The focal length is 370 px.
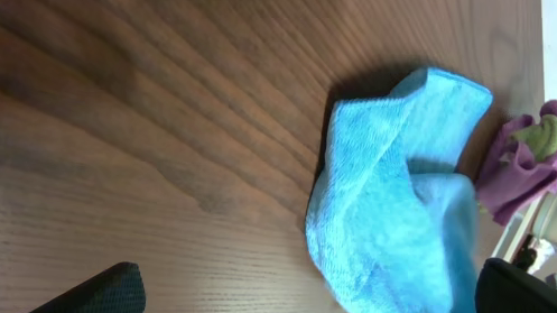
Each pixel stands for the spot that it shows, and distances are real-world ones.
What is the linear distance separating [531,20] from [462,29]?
0.651 ft

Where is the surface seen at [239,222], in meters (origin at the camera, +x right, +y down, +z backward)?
(-0.021, 0.037, -0.205)

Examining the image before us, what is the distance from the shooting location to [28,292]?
142 mm

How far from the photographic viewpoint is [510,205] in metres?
0.482

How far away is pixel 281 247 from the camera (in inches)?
9.54

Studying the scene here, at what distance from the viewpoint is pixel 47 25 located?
0.372 feet

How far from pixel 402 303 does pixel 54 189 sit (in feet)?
0.857

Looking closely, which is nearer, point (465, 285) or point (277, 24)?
point (277, 24)

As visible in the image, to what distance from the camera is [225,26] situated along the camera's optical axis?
15.3 cm

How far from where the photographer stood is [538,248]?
1.171 m

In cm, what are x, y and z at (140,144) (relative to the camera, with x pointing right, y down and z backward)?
(-5.5, -0.5, -14.9)

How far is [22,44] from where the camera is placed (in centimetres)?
11.1

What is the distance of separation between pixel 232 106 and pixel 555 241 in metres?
1.365

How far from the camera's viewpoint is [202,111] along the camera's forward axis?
0.531 ft

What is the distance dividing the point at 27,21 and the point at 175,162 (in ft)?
0.240

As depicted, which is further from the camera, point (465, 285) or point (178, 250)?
point (465, 285)

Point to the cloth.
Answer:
(390, 215)

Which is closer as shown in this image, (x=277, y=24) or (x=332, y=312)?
(x=277, y=24)
